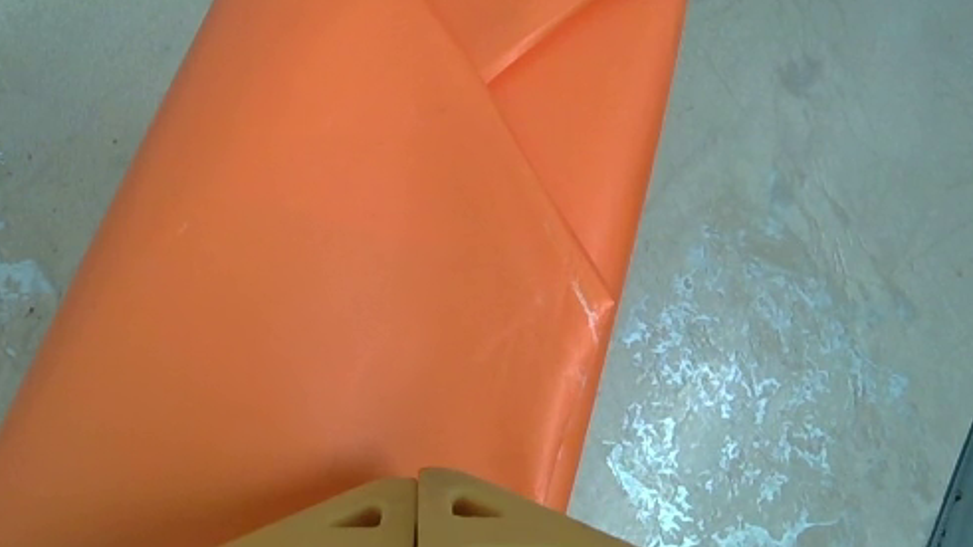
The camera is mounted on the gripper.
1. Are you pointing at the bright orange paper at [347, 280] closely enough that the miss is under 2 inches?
yes
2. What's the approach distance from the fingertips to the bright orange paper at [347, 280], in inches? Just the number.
0.7
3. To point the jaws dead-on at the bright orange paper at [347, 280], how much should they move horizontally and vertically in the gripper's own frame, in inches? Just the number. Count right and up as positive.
[-0.3, 0.9]
